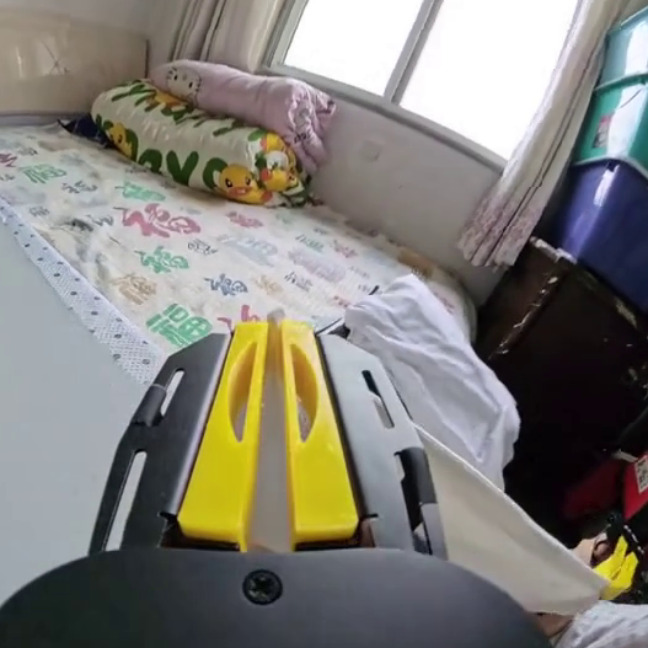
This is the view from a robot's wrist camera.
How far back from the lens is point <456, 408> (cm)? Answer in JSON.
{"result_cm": 62.5}
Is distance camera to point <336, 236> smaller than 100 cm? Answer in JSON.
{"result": false}
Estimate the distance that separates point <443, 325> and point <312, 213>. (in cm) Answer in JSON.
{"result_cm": 132.7}
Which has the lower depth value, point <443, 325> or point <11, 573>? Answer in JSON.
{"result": "point <11, 573>"}
